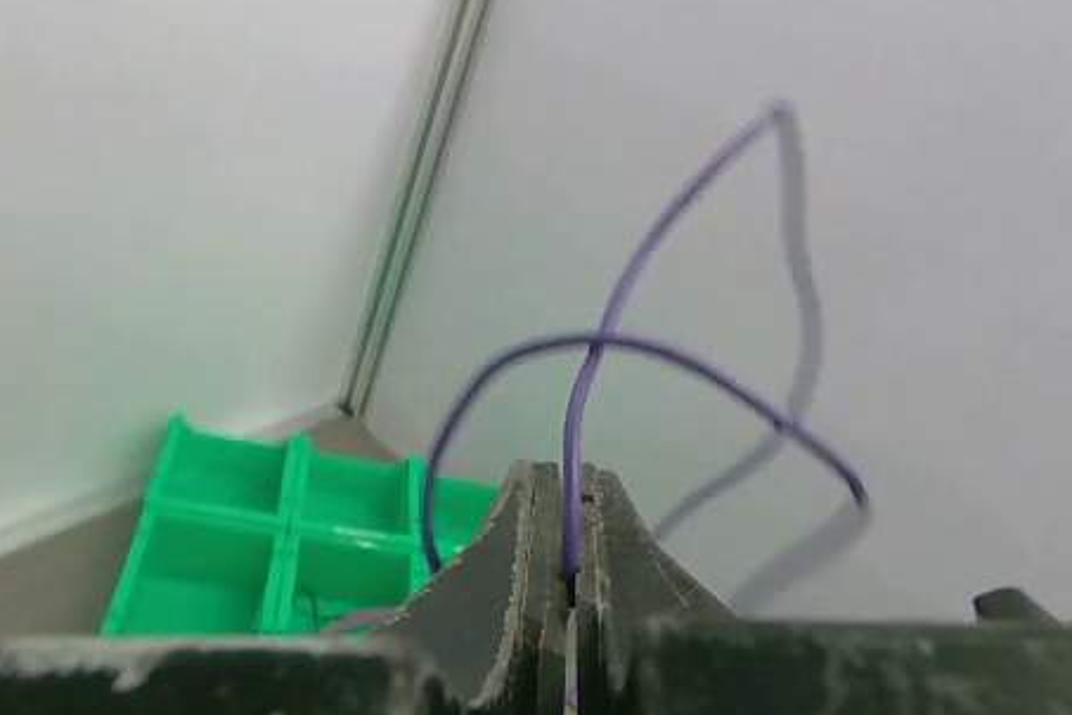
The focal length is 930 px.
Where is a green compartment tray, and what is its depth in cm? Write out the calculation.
Pixel: (261, 536)
Endpoints: (138, 525), (417, 525)
Span in pixels = 417 - 138 = 279 px
Actual span: about 26.2 cm
Depth = focal length * actual span / span in pixels = 930 * 26.2 / 279 = 87.3 cm
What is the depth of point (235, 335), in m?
0.94
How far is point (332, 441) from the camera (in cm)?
109.8
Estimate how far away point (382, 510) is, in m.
0.98
